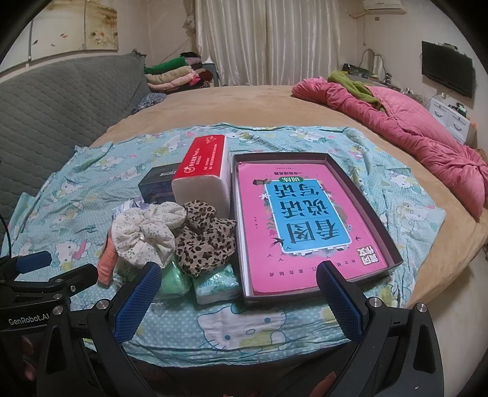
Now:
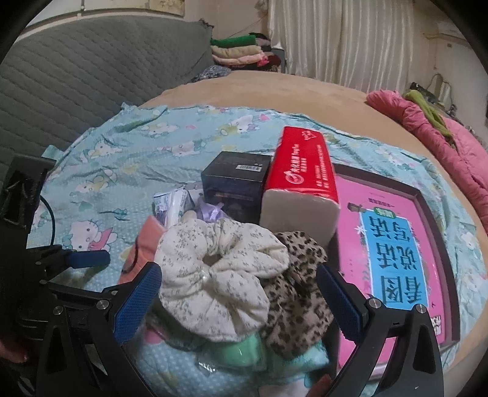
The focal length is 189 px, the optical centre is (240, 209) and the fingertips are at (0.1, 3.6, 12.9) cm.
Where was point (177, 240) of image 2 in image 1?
[123, 217]
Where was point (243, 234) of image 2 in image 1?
[159, 207]
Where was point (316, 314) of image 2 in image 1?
[211, 245]
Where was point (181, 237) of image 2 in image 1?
[125, 215]
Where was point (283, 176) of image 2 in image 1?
[182, 170]
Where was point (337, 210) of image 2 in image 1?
[218, 180]
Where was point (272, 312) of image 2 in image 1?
[181, 247]
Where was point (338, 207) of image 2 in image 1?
[219, 178]
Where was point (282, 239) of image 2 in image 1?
[183, 206]
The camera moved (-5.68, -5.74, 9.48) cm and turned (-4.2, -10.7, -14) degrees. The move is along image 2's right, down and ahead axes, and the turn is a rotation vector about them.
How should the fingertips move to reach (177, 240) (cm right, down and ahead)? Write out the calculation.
Same point in image 1: (123, 217)
Lens distortion: too large to triangulate
Depth: about 12.7 cm
Right of the camera: about -4.4 cm
Down from the camera: about 2.2 cm
From the fingertips = (right, down, depth) - fingertips = (-4.4, 2.2, 12.7) - (0.1, 3.6, 12.9) = (-4.5, -1.4, -0.2) cm
Between the fingers? maybe
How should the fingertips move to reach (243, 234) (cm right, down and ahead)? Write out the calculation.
Same point in image 1: (159, 207)
Lens distortion: small
With the camera's turn undone = (159, 207) rotated by (4.2, 10.7, 14) degrees = (202, 179)
Parallax in y = 179 - 234 = -55 px
Pixels from centre = 179 - 209 = -30 px
Depth = (focal length * move down - pixels from centre * move ahead) / parallax = (189 * (-5.74) - (-30) * 9.48) / (-55) = (-1084.86 - (-284.4)) / (-55) = -800.46 / (-55) = 14.6 cm
Right of the camera = (x - centre x) * depth / focal length = (243 - 240) * 14.6 / 189 = 0.2 cm
Down from the camera = (y - centre y) * depth / focal length = (234 - 209) * 14.6 / 189 = 1.9 cm
From the fingertips = (right, down, depth) - fingertips = (0.2, 1.9, 14.6) - (0.1, 3.6, 12.9) = (0.1, -1.7, 1.7) cm
Between the fingers? no
